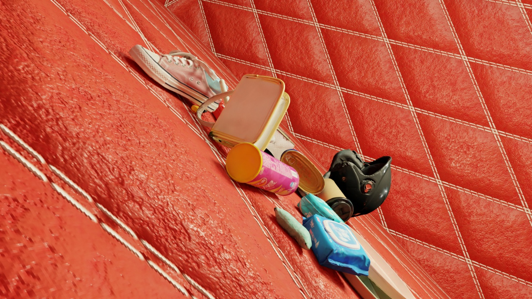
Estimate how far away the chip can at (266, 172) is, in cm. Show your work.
Edges: (227, 153), (296, 188)
Real span parallel to the image plane ≈ 15.3 cm
Apparent span = sqrt((296 - 227)^2 + (188 - 153)^2) = 77 px
Focal length ≈ 380 px
Depth = focal length * real span / apparent span = 380 * 15.3 / 77 = 75.5 cm
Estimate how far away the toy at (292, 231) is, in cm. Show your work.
Edges: (274, 208), (311, 246)
Real span parallel to the image plane ≈ 9.5 cm
Apparent span = sqrt((311 - 274)^2 + (246 - 208)^2) = 53 px
Depth = focal length * real span / apparent span = 380 * 9.5 / 53 = 68.1 cm
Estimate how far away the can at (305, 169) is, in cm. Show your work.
Edges: (288, 149), (318, 193)
Real span parallel to the image plane ≈ 14.9 cm
Apparent span = sqrt((318 - 288)^2 + (193 - 149)^2) = 53 px
Depth = focal length * real span / apparent span = 380 * 14.9 / 53 = 106.8 cm
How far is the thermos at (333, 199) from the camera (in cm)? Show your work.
Edges: (324, 186), (352, 214)
Real span parallel to the image plane ≈ 11.1 cm
Apparent span = sqrt((352 - 324)^2 + (214 - 186)^2) = 40 px
Depth = focal length * real span / apparent span = 380 * 11.1 / 40 = 105.5 cm
